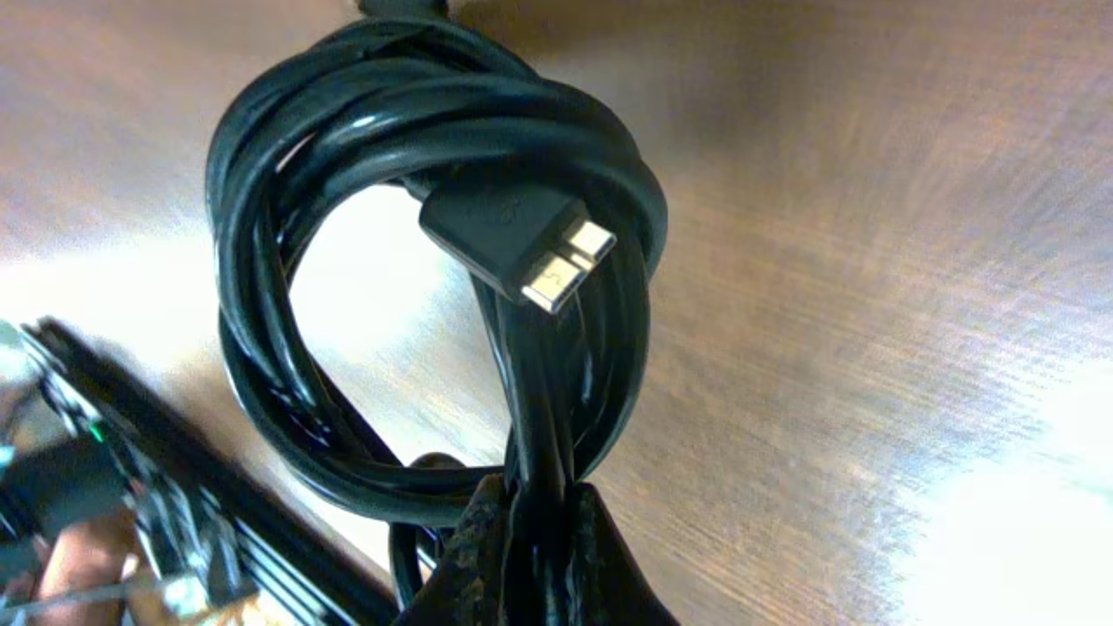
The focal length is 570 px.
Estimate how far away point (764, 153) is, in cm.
12.4
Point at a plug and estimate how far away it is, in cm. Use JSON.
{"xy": [512, 225], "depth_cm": 7.7}
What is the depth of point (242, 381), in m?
0.104
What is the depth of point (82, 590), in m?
0.385
